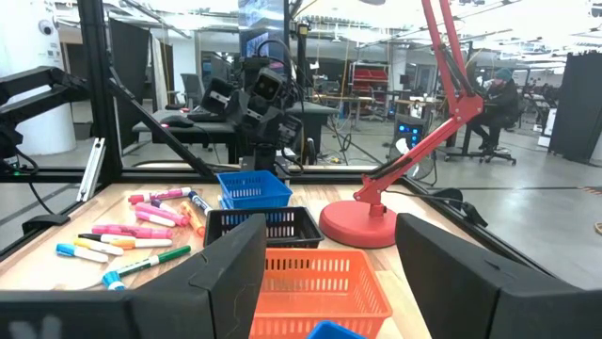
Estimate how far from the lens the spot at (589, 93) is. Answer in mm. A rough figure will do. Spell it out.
four thousand three hundred ninety-five millimetres

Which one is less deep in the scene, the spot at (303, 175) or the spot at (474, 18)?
the spot at (303, 175)

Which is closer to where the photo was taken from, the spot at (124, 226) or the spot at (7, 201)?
the spot at (124, 226)

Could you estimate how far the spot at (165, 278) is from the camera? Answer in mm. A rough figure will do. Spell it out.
sixty-two millimetres

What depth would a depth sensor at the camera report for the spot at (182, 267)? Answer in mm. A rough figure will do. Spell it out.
sixty-seven millimetres

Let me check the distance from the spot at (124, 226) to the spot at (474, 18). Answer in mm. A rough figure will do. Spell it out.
five thousand two hundred eighty-two millimetres

